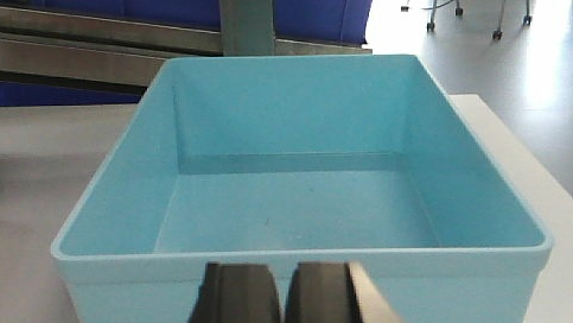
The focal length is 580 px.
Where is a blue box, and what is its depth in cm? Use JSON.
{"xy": [281, 163], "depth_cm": 58.0}
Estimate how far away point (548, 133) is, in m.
2.48
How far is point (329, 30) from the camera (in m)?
0.81
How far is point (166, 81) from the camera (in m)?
0.54
